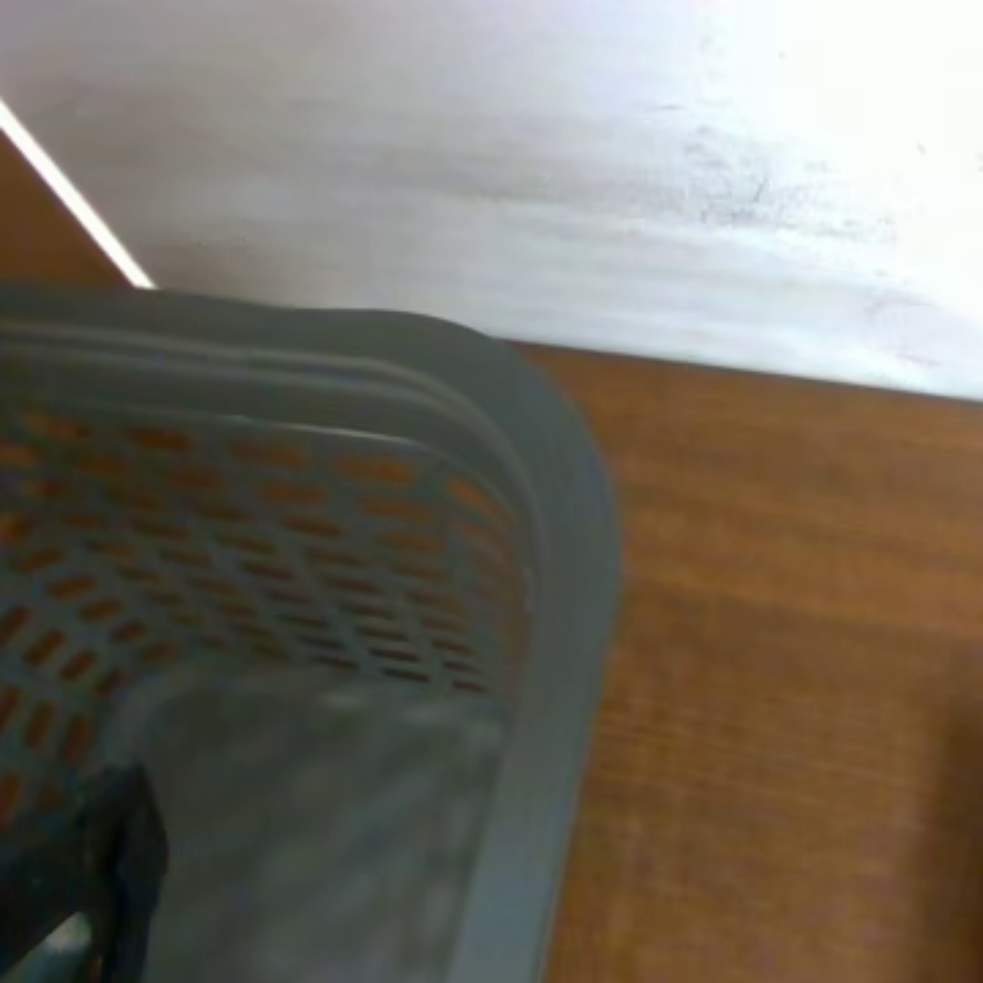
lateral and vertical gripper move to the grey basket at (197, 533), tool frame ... Left: 0.149 m, down: 0.084 m.
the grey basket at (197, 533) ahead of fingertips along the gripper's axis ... 0.215 m.
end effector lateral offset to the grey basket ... Left: 0.149 m.
